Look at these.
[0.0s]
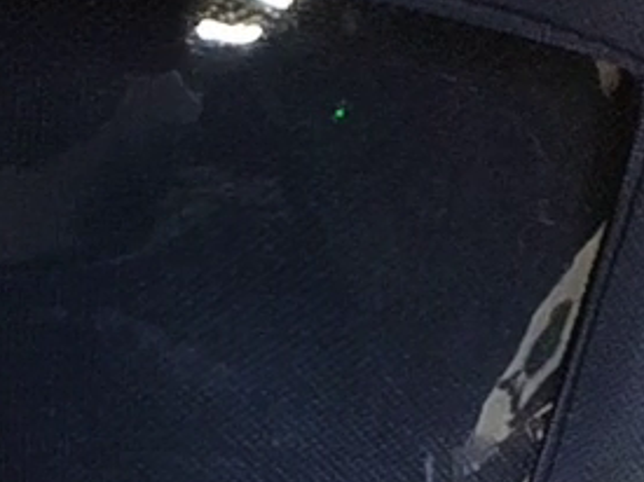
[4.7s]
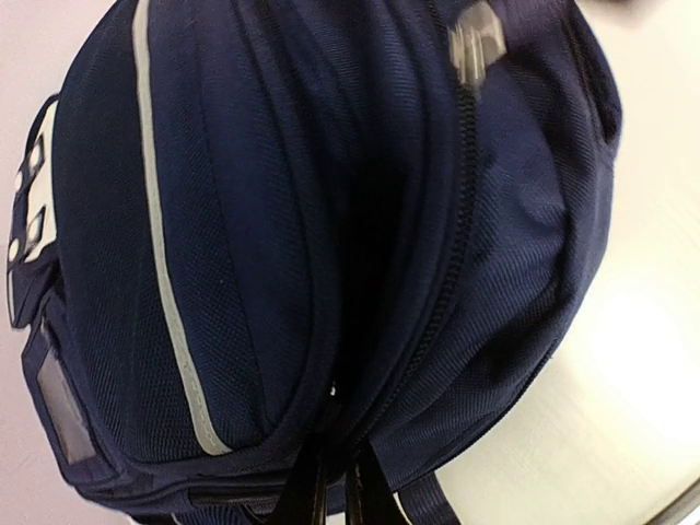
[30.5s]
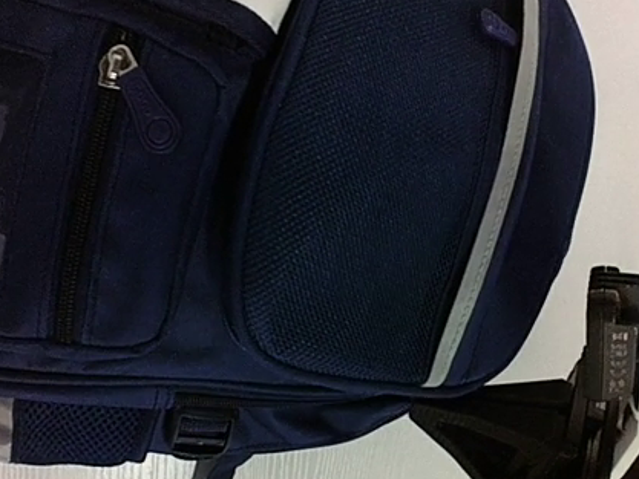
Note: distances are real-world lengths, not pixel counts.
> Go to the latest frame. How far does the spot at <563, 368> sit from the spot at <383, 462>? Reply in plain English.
It's about 21.4 centimeters.
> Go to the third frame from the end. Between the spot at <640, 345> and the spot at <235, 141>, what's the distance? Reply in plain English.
Approximately 5.4 centimeters.
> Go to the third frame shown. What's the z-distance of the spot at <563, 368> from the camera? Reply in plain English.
That's 45.5 centimeters.
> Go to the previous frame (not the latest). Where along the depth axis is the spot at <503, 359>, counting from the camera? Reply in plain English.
That's 12.1 centimeters.
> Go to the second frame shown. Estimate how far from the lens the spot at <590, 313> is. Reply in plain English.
Maybe 15.3 centimeters.
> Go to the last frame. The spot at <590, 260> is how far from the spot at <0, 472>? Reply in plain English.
Straight line: 52.1 centimeters.
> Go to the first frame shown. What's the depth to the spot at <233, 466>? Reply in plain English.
Roughly 8.5 centimeters from the viewpoint.
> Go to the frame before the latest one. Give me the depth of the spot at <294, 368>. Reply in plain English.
Approximately 10.5 centimeters.
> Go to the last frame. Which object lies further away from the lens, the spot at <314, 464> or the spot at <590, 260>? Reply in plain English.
Looks like the spot at <590, 260>.
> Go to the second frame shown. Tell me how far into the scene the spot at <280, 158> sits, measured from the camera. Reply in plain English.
11.1 centimeters.
